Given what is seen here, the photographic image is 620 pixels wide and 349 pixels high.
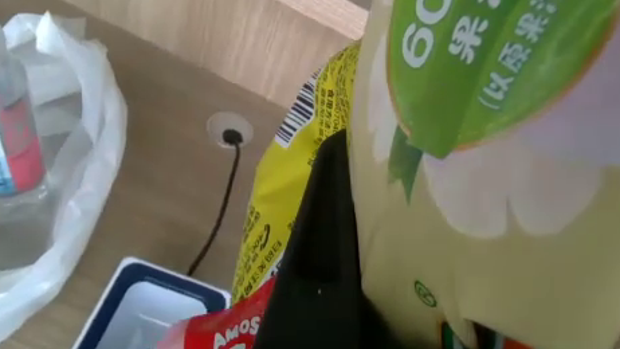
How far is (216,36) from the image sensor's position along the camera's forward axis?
20.71 inches

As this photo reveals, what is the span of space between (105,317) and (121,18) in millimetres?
384

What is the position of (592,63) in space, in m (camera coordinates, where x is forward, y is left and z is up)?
(0.047, -0.032, 0.013)

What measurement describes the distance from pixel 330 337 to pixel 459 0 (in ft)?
0.176

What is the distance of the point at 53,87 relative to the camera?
0.400 metres

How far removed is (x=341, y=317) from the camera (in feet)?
0.230

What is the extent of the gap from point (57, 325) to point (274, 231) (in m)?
0.334

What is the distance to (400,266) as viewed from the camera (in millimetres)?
70

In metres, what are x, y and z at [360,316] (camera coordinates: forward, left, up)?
(0.072, -0.008, -0.024)

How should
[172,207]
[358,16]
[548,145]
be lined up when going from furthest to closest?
[172,207]
[358,16]
[548,145]

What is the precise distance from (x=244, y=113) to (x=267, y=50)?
88mm

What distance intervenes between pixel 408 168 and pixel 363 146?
0.042 ft

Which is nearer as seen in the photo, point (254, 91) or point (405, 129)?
point (405, 129)

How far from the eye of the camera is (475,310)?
6.0 centimetres

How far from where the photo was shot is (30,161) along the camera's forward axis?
0.357m

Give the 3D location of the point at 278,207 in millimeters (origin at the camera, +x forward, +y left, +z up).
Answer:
(118, 8, -9)

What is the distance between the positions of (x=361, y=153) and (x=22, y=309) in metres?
0.348

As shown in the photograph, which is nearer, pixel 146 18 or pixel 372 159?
pixel 372 159

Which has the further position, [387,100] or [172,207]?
[172,207]

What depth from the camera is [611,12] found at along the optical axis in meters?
0.045

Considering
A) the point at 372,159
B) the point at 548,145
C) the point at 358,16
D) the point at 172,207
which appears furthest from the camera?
the point at 172,207

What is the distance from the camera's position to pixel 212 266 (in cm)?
43.4

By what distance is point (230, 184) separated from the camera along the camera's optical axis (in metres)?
0.489
